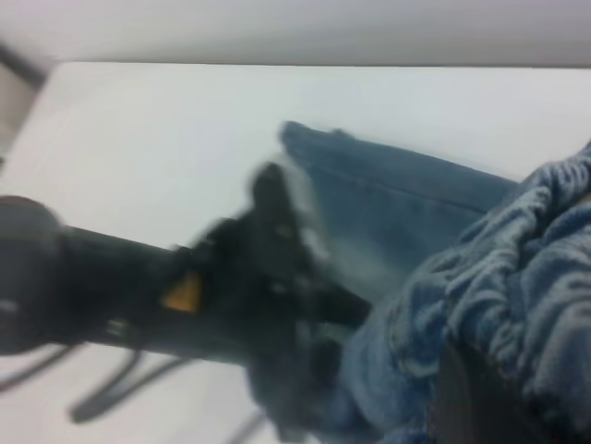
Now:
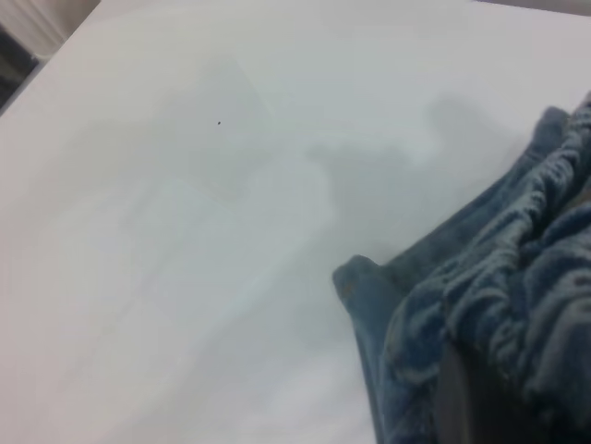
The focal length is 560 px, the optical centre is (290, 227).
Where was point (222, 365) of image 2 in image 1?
[163, 356]
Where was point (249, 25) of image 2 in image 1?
[160, 110]
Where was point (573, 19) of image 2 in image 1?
[352, 73]
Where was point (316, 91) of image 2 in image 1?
[206, 152]
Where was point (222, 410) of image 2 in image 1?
[166, 384]
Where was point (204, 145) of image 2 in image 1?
[138, 207]
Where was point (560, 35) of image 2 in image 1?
[345, 86]
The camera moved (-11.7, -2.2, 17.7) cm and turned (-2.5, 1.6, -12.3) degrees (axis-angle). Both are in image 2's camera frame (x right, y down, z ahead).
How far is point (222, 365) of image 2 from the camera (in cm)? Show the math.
Match in image 1: (163, 356)
Lens distortion: small
Corrected for the turn = (163, 356) rotated by (2.5, -1.6, 12.3) degrees = (126, 300)
Disparity in x = 126 - 222 = -96 px
Pixels from centre = 126 - 290 = -164 px
Depth = (focal length * move right - pixels from centre * move ahead) / disparity = (560 * (-11.7) - (-164) * 17.7) / (-96) = (-6552 - (-2902.8)) / (-96) = -3649.2 / (-96) = 38.0 cm
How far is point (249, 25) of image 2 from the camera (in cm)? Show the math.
Match in image 1: (160, 110)
Lens distortion: small
Corrected for the turn = (160, 110) rotated by (2.5, -1.6, 12.3) degrees = (173, 56)
Disparity in x = 173 - 249 = -76 px
Pixels from centre = 173 - 290 = -117 px
Depth = (focal length * move right - pixels from centre * move ahead) / disparity = (560 * (-11.7) - (-117) * 17.7) / (-76) = (-6552 - (-2070.9)) / (-76) = -4481.1 / (-76) = 59.0 cm
